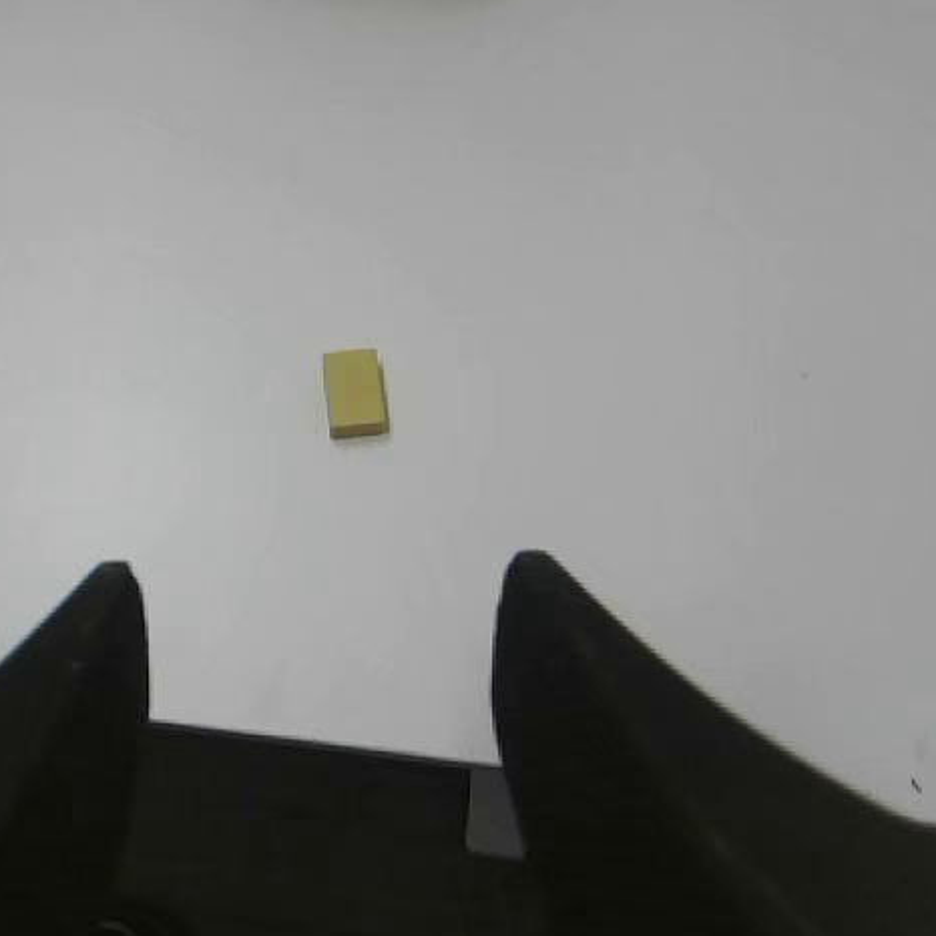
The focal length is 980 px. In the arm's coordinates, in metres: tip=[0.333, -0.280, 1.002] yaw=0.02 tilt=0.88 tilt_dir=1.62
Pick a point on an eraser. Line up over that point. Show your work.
Eraser: pixel (354, 374)
Where the gripper would land: (334, 870)
Offset right in the image ≈ 0.011 m
Offset up in the image ≈ 0.151 m
Image right, in the arm's axes = (cos(yaw), sin(yaw)) = (cos(0.02), sin(0.02)) = (1.000, 0.020)
Image up, in the arm's axes = (-sin(yaw), cos(yaw)) = (-0.020, 1.000)
Move = offset right × image right + offset up × image up = 0.011 × (1.000, 0.020) + 0.151 × (-0.020, 1.000) = (0.008, 0.151) m
New position = tip + move = (0.333, -0.280) + (0.008, 0.151) = (0.341, -0.129) m
Length of the move = √(0.008² + 0.151²) = 0.151 m
Lined up to begin with (within 0.02 m)? 0.151 ≥ 0.02, so no
